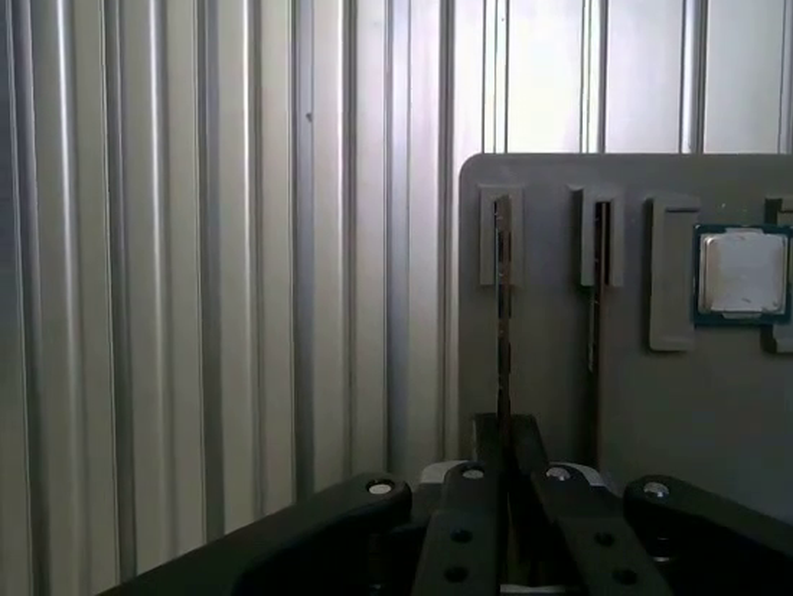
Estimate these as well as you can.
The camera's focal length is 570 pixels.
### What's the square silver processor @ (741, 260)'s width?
roughly 0.032m

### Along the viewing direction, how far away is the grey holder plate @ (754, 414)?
roughly 0.225m

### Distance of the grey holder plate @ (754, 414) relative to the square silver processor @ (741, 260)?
roughly 0.065m

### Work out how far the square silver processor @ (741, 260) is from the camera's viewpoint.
roughly 0.209m

